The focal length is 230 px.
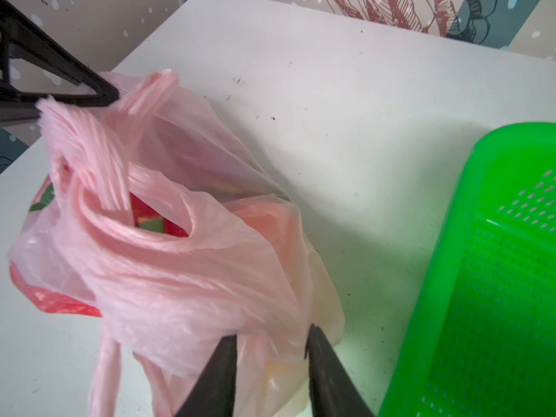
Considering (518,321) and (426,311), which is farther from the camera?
(518,321)

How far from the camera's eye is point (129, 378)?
22.3 centimetres

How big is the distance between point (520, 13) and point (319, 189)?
1.260 feet

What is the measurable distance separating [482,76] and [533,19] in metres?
0.097

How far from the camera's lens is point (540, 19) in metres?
0.334

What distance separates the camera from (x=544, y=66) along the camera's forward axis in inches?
13.57

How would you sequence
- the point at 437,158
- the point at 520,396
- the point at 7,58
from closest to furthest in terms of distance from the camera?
1. the point at 7,58
2. the point at 520,396
3. the point at 437,158

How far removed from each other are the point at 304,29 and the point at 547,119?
0.377 meters

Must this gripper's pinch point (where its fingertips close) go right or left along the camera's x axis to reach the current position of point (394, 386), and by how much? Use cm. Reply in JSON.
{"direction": "right", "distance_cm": 6.6}

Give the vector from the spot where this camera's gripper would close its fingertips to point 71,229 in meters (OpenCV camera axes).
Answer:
(-0.088, -0.040, 0.006)

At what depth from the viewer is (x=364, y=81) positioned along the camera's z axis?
359 mm

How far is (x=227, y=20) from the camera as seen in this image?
17.76 inches

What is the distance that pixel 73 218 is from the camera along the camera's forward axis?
0.339ft

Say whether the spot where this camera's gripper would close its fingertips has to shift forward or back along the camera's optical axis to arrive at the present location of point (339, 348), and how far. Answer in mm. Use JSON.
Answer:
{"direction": "forward", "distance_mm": 125}

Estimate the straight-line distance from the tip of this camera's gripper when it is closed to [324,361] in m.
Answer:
0.027

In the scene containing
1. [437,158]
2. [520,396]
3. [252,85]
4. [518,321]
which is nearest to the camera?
[520,396]

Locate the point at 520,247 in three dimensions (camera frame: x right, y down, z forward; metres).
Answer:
(0.245, 0.037, 0.242)

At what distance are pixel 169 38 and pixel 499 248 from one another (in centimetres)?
58.9

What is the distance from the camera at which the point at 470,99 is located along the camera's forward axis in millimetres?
330

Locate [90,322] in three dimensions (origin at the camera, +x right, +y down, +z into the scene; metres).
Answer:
(-0.199, 0.113, 0.246)

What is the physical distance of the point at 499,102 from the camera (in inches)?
12.76

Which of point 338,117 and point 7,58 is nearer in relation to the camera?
point 7,58

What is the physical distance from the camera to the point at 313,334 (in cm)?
8.8

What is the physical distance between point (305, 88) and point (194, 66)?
20.3 cm

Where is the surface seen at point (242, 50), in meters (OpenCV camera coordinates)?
(-0.063, -0.262, 0.409)

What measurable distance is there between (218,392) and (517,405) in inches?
10.48

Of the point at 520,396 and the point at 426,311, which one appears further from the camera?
the point at 520,396
